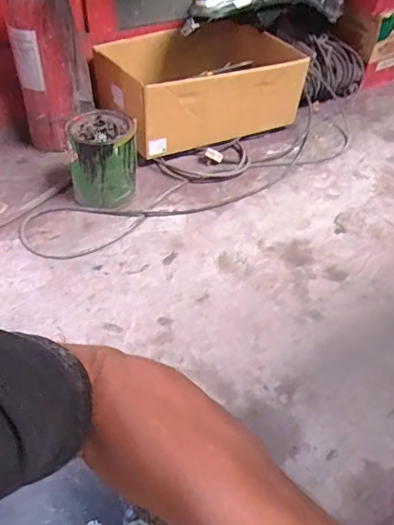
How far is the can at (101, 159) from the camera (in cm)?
115.1
